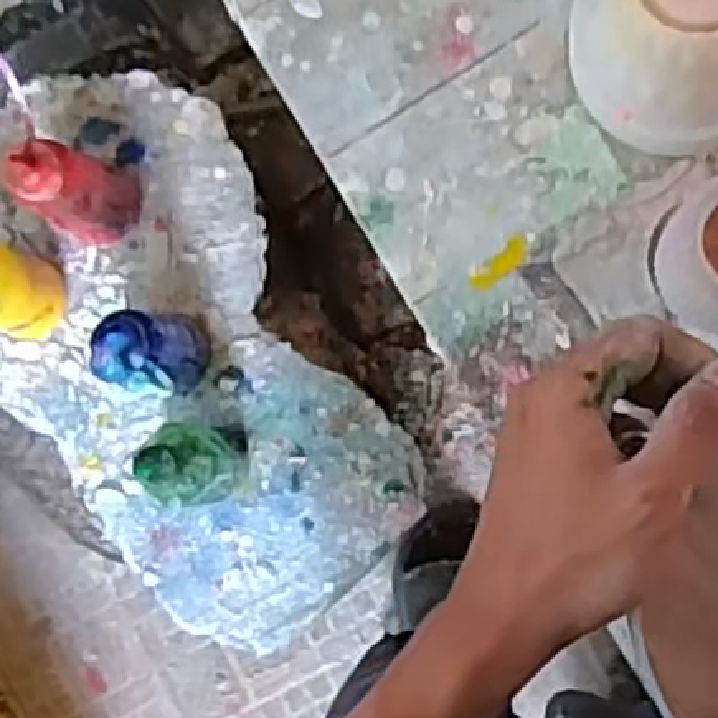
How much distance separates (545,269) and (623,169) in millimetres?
72

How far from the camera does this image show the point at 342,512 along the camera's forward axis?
1.021m

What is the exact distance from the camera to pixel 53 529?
1.432 metres

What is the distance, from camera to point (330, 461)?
1025 mm

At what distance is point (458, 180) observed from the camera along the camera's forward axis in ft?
2.115

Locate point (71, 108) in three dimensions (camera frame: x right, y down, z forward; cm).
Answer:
(-26.3, -23.0, 106.3)

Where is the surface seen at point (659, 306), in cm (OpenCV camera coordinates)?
(16.6, -2.9, 61.3)

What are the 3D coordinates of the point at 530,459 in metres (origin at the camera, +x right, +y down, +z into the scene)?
(0.058, 0.034, 0.372)

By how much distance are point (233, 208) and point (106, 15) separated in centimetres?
55.4

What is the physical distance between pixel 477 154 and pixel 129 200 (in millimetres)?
486

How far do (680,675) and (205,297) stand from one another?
668mm

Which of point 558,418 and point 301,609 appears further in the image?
point 301,609

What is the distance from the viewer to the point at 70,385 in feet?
3.438

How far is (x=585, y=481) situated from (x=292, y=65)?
38.5cm

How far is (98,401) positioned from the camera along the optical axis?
1048 mm

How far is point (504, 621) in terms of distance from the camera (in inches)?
14.35

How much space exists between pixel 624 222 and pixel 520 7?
138mm

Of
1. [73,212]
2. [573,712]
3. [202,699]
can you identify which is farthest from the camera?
[202,699]

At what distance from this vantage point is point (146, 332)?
0.880 meters

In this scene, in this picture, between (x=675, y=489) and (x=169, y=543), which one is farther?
(x=169, y=543)

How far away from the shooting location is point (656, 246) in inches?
24.12

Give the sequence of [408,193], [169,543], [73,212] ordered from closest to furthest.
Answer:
[408,193] < [73,212] < [169,543]
